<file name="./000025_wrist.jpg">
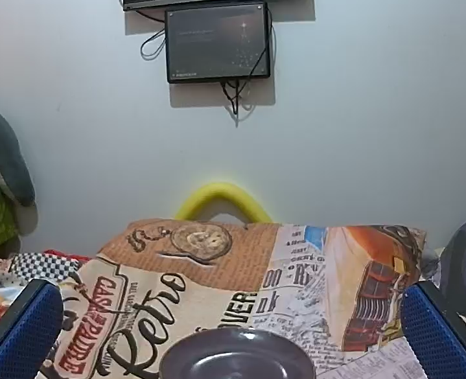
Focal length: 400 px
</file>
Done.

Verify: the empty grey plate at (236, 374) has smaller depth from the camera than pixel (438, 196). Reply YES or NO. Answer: YES
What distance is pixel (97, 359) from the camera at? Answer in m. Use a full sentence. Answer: The z-distance from the camera to pixel (97, 359) is 0.50 meters.
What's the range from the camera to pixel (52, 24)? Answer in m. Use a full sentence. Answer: The distance between the lens and pixel (52, 24) is 1.53 meters.
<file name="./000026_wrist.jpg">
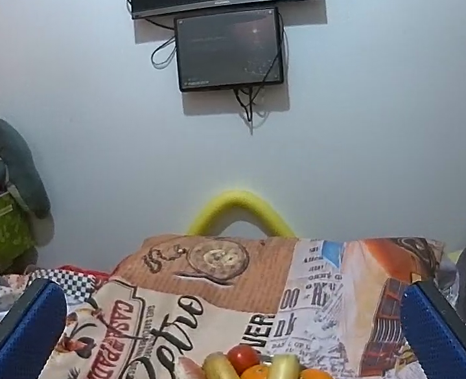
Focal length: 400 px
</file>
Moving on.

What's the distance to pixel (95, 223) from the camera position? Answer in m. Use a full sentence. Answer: The camera sees pixel (95, 223) at a depth of 1.74 meters.
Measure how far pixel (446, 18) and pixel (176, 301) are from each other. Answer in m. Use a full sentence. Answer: The distance from pixel (446, 18) to pixel (176, 301) is 1.39 meters.
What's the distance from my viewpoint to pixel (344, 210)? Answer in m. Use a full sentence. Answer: Seen from the camera, pixel (344, 210) lies at a depth of 1.55 meters.
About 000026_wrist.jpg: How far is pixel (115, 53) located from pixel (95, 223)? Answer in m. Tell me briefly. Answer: Straight-line distance, pixel (115, 53) to pixel (95, 223): 0.75 meters.
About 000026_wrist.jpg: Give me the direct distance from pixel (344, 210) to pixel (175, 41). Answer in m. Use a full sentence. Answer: From pixel (344, 210) to pixel (175, 41) it is 0.92 meters.
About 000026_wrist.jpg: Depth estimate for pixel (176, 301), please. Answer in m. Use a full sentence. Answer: The picture puts pixel (176, 301) at a depth of 0.71 meters.
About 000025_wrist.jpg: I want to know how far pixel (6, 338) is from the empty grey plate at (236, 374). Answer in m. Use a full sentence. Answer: Pixel (6, 338) and the empty grey plate at (236, 374) sit about 0.45 meters from each other.
